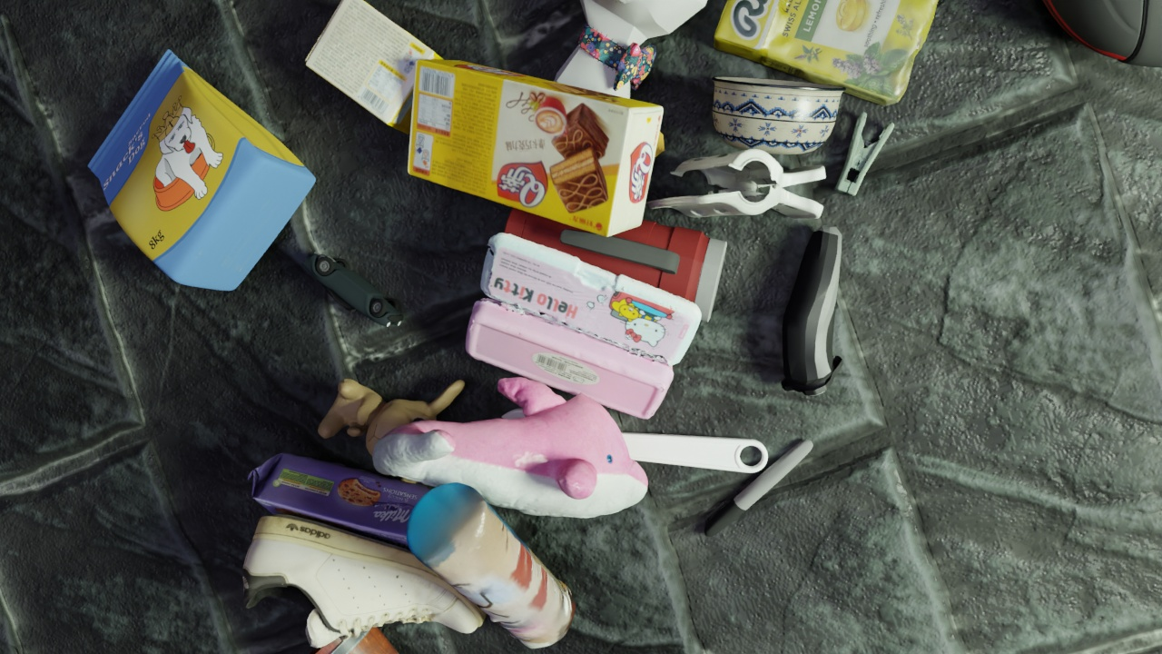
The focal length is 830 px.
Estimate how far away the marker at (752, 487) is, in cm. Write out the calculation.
Opposite edges: (705, 535), (811, 440)
True size across the line of sight ≈ 13.8 cm
Size in the image = √((811 - 705)² + (535 - 440)²) = 142 px
Depth = focal length × true size / size in the image = 830 × 13.8 / 142 = 80.7 cm
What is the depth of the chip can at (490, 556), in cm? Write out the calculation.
Opposite edges: (420, 499), (561, 639)
True size across the line of sight ≈ 17.9 cm
Size in the image = √((561 - 420)² + (639 - 499)²) = 199 px
Depth = focal length × true size / size in the image = 830 × 17.9 / 199 = 74.7 cm
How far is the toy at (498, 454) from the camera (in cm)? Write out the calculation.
Opposite edges: (397, 427), (645, 496)
True size across the line of sight ≈ 23.4 cm
Size in the image = √((645 - 397)² + (496 - 427)²) = 257 px
Depth = focal length × true size / size in the image = 830 × 23.4 / 257 = 75.6 cm
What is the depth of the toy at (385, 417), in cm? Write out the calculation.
Opposite edges: (318, 433), (464, 381)
True size across the line of sight ≈ 15.3 cm
Size in the image = √((464 - 318)² + (433 - 381)²) = 155 px
Depth = focal length × true size / size in the image = 830 × 15.3 / 155 = 81.9 cm
